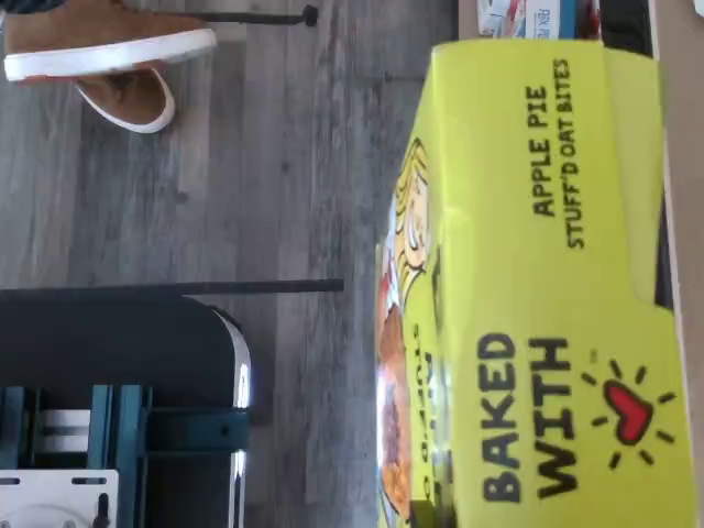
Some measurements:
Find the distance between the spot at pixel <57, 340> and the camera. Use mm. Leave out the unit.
672
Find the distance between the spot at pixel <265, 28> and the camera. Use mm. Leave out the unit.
1138
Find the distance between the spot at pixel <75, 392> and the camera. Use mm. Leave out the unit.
660
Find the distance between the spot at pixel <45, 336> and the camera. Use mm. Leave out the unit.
672
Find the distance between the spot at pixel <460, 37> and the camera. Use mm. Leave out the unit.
1050
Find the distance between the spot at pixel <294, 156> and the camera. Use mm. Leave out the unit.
1085
